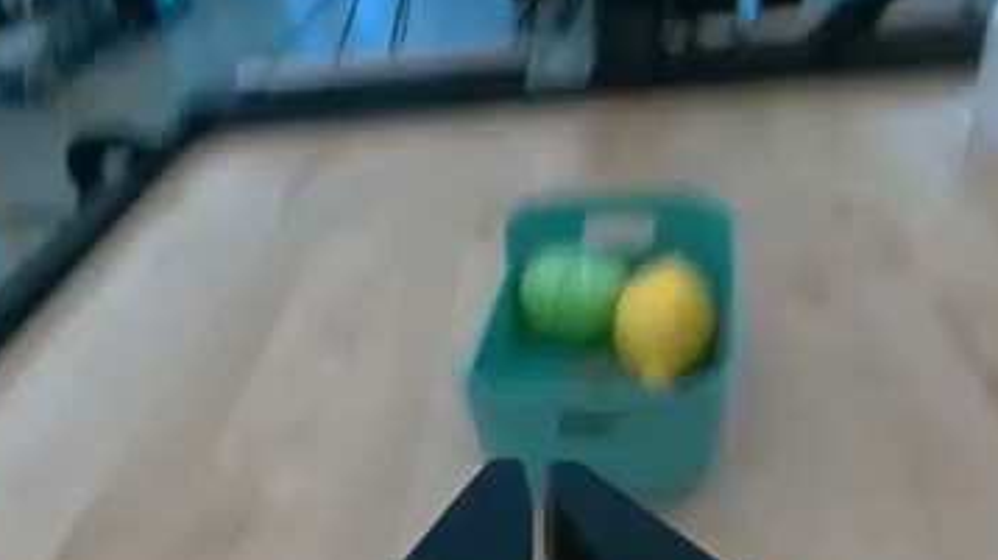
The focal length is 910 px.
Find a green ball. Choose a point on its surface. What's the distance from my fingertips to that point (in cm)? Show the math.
Where the fingertips would meet: at (542, 508), depth ≈ 11.0 cm
Green ball: at (567, 291), depth ≈ 41.0 cm
Ahead = object depth − fingertip depth = 41.0 − 11.0 = 30.0 cm
Right of the fingertips ≈ 3.9 cm
Down from the fingertips ≈ -4.6 cm
Straight-line distance = √(ahead² + right² + down²) = √(30.0² + 3.9² + (-4.6)²) = 30.6 cm
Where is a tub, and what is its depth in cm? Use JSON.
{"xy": [606, 363], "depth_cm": 41.1}
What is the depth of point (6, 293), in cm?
54.5
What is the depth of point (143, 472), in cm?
40.3
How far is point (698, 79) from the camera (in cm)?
70.5
